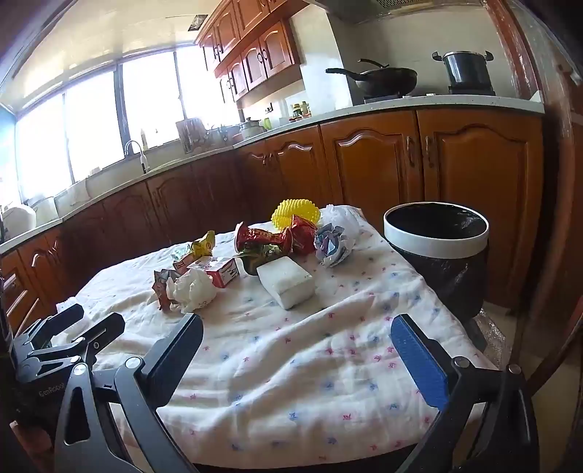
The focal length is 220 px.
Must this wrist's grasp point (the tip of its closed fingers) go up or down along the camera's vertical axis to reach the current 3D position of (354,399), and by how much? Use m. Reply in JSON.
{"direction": "down", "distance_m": 0.084}

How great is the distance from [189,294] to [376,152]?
2.597 feet

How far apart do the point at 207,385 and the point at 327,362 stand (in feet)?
0.40

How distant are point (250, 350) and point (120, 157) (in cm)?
227.5

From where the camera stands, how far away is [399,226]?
41.4 centimetres

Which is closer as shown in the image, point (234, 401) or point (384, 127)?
point (234, 401)

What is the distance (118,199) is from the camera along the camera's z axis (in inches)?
45.41

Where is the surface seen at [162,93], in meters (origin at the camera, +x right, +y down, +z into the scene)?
(-1.343, -1.570, 1.547)

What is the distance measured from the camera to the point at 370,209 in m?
0.92

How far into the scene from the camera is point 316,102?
117.7cm

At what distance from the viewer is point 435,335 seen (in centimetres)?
17.6

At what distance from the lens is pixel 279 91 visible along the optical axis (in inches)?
64.00

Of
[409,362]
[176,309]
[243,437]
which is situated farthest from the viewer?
[176,309]

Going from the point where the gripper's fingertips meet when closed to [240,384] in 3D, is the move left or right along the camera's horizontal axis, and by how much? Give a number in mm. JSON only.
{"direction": "left", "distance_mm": 53}

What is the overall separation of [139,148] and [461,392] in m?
2.30

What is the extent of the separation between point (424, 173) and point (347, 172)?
0.35 metres

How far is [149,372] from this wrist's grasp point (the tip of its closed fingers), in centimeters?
8.9

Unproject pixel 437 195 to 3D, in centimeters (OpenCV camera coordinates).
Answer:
(49.5, -18.7, 65.6)

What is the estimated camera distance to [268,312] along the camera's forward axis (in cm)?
27.1

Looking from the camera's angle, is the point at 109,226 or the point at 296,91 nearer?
the point at 109,226

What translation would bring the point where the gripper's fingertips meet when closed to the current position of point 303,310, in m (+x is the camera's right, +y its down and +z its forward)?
(0.008, 0.037, 0.134)

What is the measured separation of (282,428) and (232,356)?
10.3 centimetres

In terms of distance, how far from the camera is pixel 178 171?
136.5 cm

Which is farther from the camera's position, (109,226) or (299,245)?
(109,226)

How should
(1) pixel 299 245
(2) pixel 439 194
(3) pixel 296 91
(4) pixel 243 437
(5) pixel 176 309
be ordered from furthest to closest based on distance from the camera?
(3) pixel 296 91 > (2) pixel 439 194 > (1) pixel 299 245 > (5) pixel 176 309 > (4) pixel 243 437

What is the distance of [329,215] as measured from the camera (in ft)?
1.32

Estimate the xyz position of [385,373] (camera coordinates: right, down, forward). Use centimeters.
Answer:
(7.7, 10.7, 16.0)
